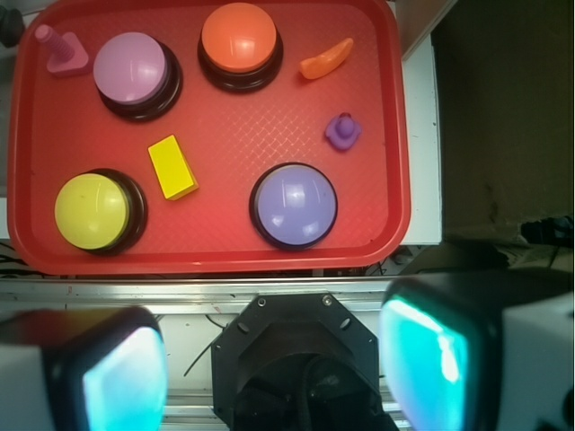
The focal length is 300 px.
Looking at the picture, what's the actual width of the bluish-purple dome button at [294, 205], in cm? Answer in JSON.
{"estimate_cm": 7.7}

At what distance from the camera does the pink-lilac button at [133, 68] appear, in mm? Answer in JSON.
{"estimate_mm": 266}

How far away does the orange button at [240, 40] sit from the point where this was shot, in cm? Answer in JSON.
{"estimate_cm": 26.9}

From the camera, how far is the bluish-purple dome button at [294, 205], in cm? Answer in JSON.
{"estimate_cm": 26.7}

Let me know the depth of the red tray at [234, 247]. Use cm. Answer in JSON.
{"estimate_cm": 29.6}

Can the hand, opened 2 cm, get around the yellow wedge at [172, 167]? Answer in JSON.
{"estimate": false}

